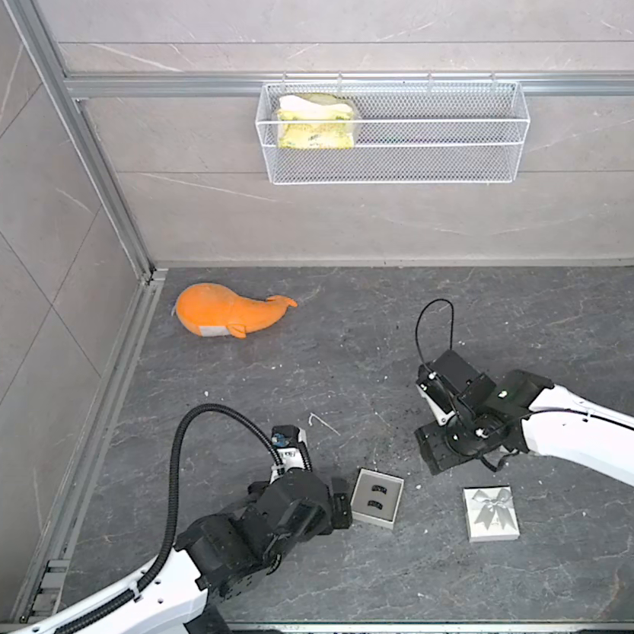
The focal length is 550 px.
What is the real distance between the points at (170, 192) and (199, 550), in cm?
76.4
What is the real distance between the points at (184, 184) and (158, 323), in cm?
28.4
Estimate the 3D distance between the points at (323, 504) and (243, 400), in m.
0.438
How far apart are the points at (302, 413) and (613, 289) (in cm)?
70.6
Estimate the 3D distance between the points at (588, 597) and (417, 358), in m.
0.480
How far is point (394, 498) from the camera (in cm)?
87.7
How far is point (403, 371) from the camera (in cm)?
105.1
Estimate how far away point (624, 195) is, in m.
1.132
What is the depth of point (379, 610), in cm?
79.4
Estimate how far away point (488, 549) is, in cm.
84.9
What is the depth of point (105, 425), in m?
1.006
